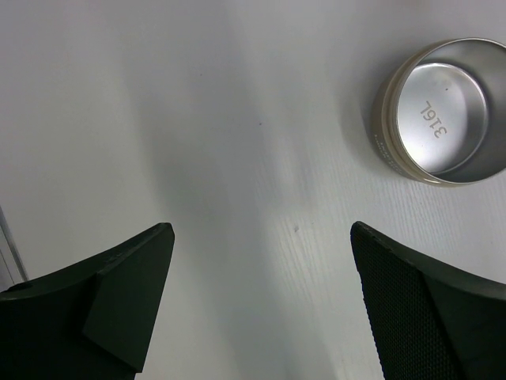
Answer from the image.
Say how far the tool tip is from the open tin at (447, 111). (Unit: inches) About 9.2 in
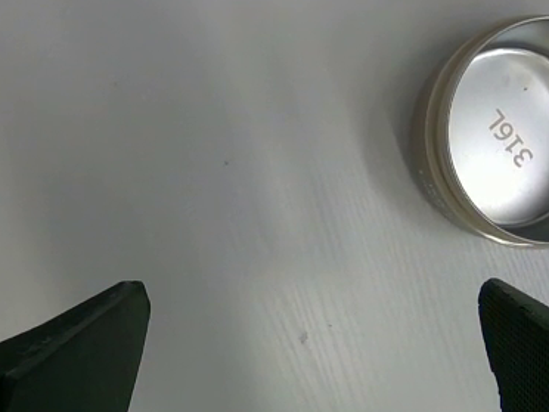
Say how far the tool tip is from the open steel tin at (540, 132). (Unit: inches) About 9.0 in
